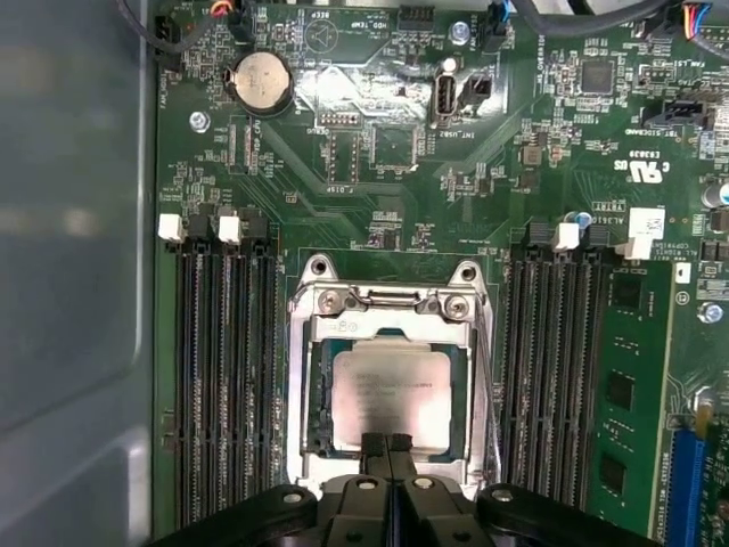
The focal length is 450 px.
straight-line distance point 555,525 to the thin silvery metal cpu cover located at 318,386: 0.094 meters.
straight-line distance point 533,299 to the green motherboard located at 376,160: 0.078 meters.
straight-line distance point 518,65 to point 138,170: 0.144 meters.
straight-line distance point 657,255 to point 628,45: 0.079 meters.
